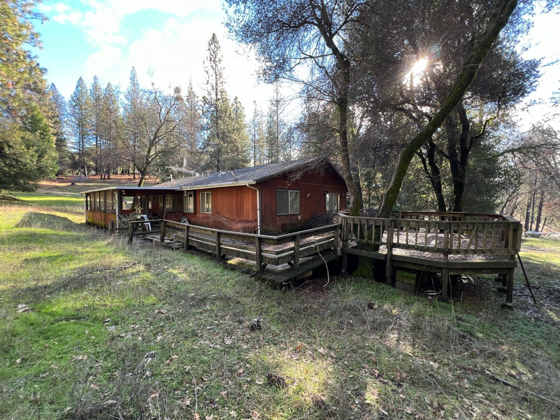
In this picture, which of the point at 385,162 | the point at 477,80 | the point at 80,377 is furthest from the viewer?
the point at 385,162

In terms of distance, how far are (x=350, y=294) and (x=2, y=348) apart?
5.47 metres

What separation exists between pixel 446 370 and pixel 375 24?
8678 mm

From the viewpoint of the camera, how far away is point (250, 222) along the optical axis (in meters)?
10.9

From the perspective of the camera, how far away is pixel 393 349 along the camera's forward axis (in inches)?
131

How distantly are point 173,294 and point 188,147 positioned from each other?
24.1m

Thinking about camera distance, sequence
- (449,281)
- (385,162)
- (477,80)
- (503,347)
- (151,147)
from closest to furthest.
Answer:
1. (503,347)
2. (449,281)
3. (477,80)
4. (385,162)
5. (151,147)

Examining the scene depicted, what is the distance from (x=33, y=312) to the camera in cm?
340

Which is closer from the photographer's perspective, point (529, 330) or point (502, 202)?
point (529, 330)

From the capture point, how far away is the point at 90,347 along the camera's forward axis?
2759mm

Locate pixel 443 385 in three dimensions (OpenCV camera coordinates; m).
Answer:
(1.88, 2.01, 2.71)

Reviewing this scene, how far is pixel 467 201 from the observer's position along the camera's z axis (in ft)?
42.1

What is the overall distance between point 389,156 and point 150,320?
11919 millimetres

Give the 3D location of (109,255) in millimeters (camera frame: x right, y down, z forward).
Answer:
(-4931, 1314, 6710)

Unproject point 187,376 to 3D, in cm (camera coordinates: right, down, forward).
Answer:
(-97, 175, 246)

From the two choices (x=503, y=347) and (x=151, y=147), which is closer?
(x=503, y=347)

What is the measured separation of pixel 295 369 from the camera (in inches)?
107

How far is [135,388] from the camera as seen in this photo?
219 centimetres

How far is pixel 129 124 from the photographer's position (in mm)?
25358

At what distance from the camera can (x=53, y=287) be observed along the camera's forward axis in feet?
14.2

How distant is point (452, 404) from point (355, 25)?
10191mm

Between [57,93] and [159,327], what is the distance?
5644 centimetres
